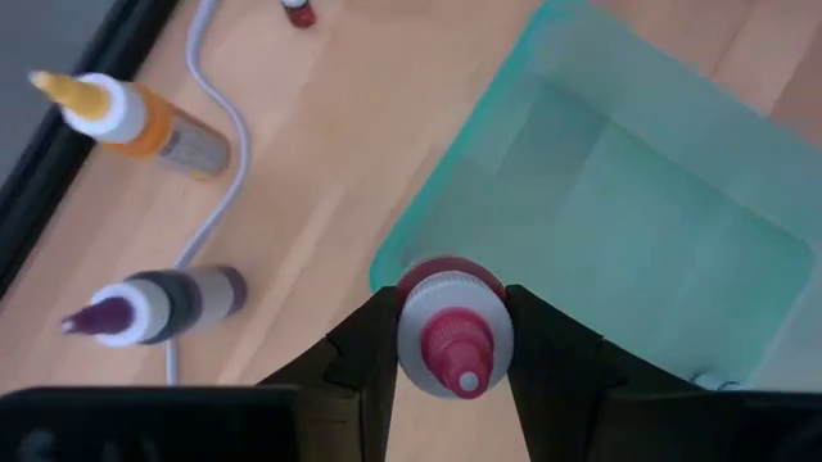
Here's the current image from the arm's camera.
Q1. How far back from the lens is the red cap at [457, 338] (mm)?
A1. 81 mm

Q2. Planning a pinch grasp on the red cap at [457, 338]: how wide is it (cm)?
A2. 1.4 cm

